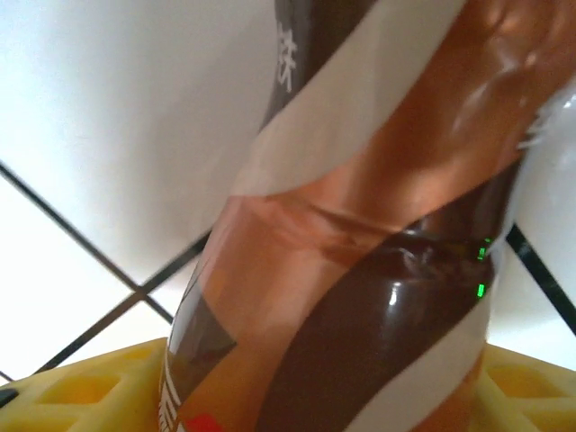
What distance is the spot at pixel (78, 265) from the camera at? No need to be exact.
5 inches

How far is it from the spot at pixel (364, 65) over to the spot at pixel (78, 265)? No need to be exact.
4 inches

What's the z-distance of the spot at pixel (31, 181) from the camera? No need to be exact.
4 inches

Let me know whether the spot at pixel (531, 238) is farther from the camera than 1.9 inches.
yes

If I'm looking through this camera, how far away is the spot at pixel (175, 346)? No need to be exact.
3 inches

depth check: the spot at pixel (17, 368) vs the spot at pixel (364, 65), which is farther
the spot at pixel (17, 368)

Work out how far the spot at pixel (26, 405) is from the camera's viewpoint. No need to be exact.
2 inches

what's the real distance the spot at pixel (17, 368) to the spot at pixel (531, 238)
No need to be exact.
8 inches

